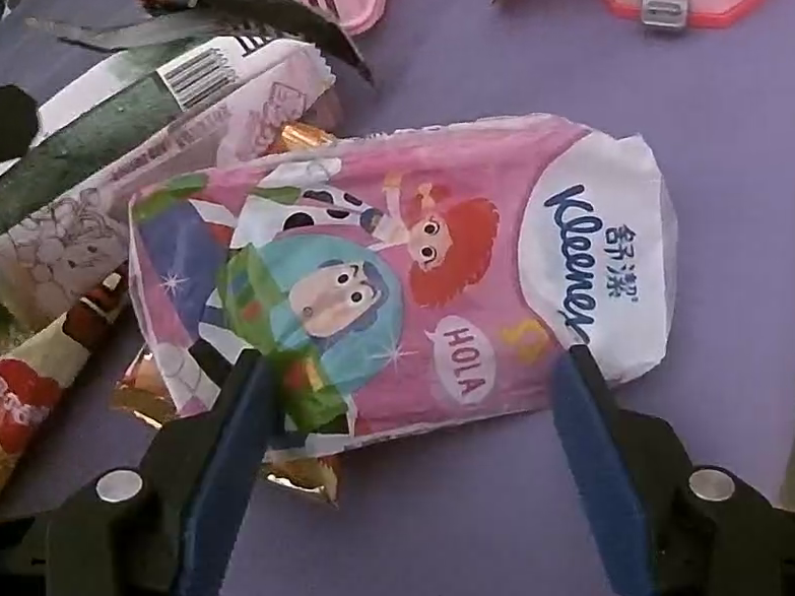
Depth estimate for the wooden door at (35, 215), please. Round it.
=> Not in frame
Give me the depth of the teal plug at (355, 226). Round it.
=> Not in this picture
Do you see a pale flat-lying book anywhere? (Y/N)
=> N
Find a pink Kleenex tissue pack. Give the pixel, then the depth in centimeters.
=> (403, 269), 12cm
